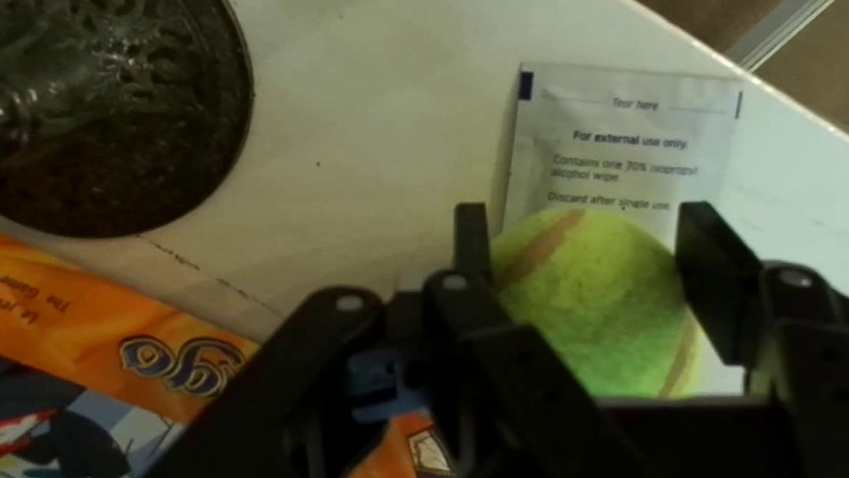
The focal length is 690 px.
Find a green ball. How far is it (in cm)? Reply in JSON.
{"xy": [593, 300], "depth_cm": 15.1}
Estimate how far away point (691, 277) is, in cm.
15.7
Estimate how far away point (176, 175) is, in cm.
18.9
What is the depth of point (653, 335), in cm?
15.2
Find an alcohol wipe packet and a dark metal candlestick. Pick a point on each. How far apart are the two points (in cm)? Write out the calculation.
Alcohol wipe packet: at (621, 135), depth: about 19.5 cm
Dark metal candlestick: at (71, 66), depth: about 15.9 cm
Offset across the image: about 13.6 cm
Depth offset = 19.5 - 15.9 = 3.6 cm
Total distance = sqrt(offset across the image^2 + depth offset^2) = sqrt(13.6^2 + 3.6^2) = 14.1 cm
